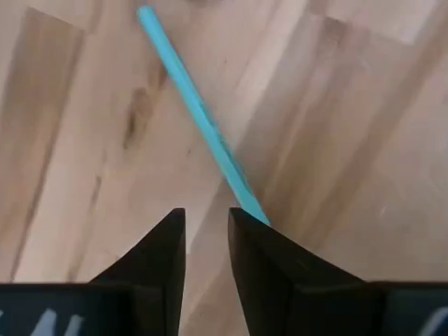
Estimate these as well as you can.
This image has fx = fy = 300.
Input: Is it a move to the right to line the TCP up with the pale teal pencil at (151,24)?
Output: nope
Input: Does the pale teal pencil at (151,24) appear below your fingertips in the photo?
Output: Nope.
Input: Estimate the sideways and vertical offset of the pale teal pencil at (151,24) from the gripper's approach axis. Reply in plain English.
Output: You'd move 2.4 centimeters left and 6.9 centimeters up.
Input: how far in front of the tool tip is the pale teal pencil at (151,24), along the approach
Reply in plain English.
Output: 5.7 centimeters forward.
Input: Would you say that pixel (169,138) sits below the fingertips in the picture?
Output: Nope.
